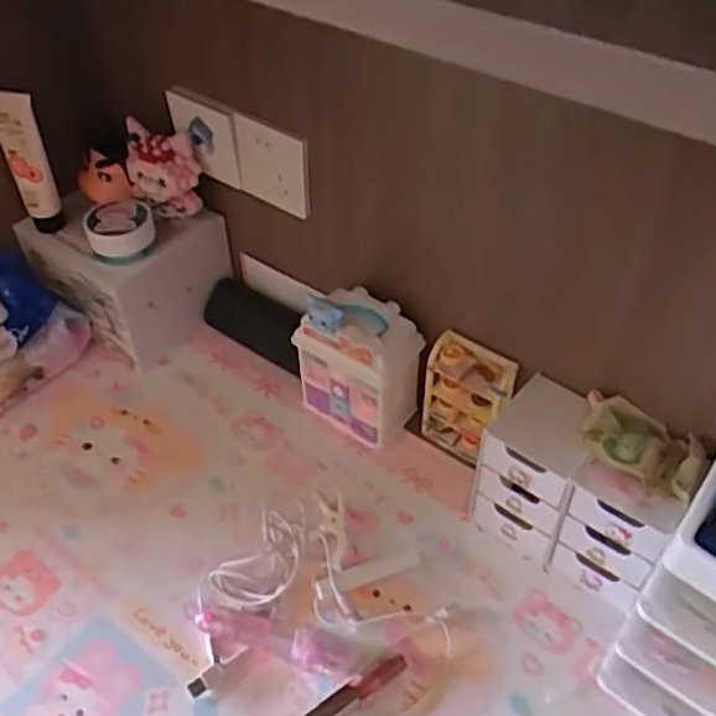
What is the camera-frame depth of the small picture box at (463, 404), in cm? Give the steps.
Edge pixels: (485, 346), (435, 444)
True span parallel to the image plane ~ 10.7 cm
Apparent span = sqrt((485 - 435)**2 + (444 - 346)**2) = 110 px
Focal length ~ 750 px
Distance from the camera = focal length * true span / apparent span = 750 * 10.7 / 110 = 73.0 cm
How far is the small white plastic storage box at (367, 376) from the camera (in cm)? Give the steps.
Edge pixels: (364, 288), (365, 445)
True span parallel to the image plane ~ 15.8 cm
Apparent span = sqrt((365 - 364)**2 + (445 - 288)**2) = 157 px
Distance from the camera = focal length * true span / apparent span = 750 * 15.8 / 157 = 75.5 cm
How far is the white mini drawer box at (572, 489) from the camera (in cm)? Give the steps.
Edge pixels: (482, 433), (666, 542)
True span parallel to the image plane ~ 18.5 cm
Apparent span = sqrt((666 - 482)**2 + (542 - 433)**2) = 214 px
Distance from the camera = focal length * true span / apparent span = 750 * 18.5 / 214 = 64.8 cm
